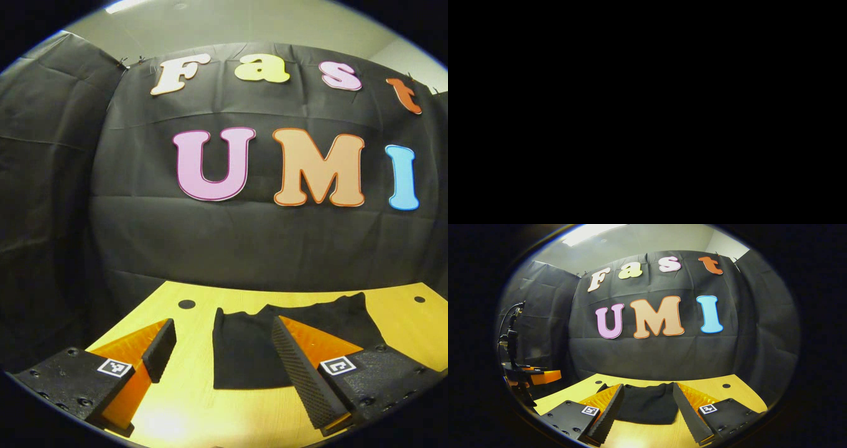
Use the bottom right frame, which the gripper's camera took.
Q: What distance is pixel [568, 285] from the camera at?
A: 0.898m
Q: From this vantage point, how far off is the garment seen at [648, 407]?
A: 0.330m
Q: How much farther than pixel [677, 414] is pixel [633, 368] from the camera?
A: 0.442m
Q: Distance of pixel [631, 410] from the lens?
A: 0.307m
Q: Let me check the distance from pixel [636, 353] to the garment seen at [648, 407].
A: 0.459m
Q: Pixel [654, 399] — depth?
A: 0.389m
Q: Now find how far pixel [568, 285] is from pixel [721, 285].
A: 1.654m
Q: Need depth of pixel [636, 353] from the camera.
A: 0.741m
